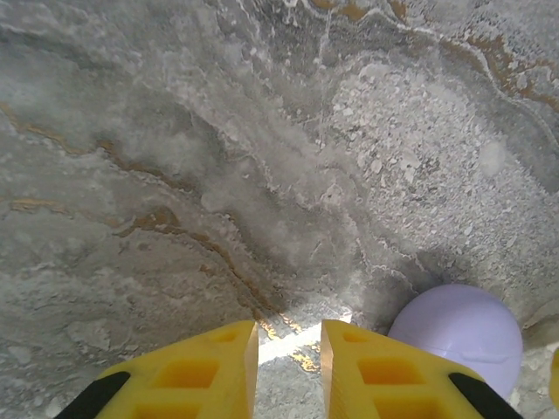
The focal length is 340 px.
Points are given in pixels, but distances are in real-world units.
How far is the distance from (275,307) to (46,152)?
72 millimetres

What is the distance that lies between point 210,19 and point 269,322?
0.278 feet

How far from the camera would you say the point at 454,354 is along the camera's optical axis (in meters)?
0.100

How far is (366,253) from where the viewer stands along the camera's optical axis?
0.362 ft

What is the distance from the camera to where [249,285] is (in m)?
0.099

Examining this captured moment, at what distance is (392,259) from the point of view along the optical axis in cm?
11.4

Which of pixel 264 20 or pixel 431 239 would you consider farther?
pixel 431 239

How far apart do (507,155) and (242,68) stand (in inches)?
3.90

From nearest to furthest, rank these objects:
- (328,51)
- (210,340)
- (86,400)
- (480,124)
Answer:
(86,400) → (210,340) → (328,51) → (480,124)

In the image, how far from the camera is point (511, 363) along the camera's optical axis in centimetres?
11.0

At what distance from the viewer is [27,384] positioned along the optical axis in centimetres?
8.5

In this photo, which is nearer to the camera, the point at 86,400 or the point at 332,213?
the point at 86,400

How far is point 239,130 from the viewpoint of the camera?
0.092 meters

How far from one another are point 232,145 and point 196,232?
2.5 centimetres

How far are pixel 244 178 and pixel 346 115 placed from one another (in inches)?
1.40

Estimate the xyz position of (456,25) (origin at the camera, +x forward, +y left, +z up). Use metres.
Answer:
(0.108, -0.055, 0.059)

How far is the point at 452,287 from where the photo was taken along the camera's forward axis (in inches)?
4.40

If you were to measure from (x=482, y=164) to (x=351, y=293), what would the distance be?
6.5 cm

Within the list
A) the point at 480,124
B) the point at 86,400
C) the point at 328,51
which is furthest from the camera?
the point at 480,124

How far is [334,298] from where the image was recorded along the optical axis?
0.109m

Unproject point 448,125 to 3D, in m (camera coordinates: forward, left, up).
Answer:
(0.113, -0.054, 0.028)

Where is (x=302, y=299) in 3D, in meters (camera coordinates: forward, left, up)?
(0.106, -0.006, -0.028)

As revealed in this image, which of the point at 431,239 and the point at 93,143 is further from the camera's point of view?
the point at 431,239
